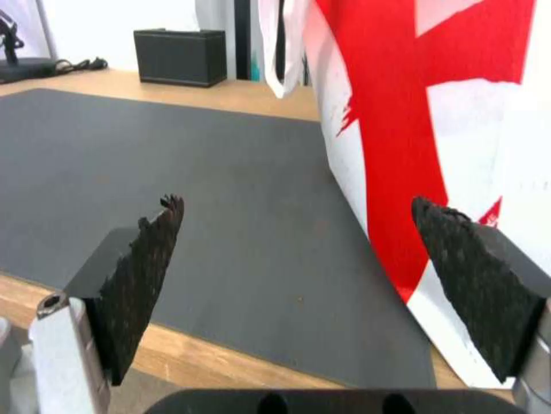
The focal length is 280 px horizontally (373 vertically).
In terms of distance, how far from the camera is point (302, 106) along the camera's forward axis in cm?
62.5

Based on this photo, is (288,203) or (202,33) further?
(202,33)

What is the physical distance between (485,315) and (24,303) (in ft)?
0.95

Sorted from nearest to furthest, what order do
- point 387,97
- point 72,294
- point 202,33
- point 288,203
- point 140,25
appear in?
point 72,294
point 387,97
point 288,203
point 202,33
point 140,25

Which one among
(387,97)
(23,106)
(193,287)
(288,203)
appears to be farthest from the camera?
(23,106)

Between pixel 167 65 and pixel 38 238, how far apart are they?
1.776 feet

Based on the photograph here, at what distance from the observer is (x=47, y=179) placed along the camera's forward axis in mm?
349

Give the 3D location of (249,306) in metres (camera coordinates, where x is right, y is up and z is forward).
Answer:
(-0.021, -0.057, 0.217)

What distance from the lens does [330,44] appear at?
204mm

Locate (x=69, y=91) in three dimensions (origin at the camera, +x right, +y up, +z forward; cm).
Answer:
(-49.0, 20.7, 65.7)

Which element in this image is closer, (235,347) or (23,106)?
(235,347)

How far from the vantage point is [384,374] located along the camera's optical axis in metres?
0.18

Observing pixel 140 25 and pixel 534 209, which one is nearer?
pixel 534 209

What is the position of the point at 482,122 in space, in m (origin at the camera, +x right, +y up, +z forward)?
(0.099, 0.031, 0.133)

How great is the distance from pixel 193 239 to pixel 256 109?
0.36 metres

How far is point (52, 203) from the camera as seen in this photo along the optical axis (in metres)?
0.31

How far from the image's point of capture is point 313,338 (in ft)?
0.65

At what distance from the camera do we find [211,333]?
0.20 metres

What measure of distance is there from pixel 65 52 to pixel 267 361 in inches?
44.51

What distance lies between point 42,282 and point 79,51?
0.93 meters

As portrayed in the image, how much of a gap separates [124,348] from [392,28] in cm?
17.4

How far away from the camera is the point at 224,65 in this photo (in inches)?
31.18

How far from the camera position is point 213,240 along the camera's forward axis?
27.3 cm
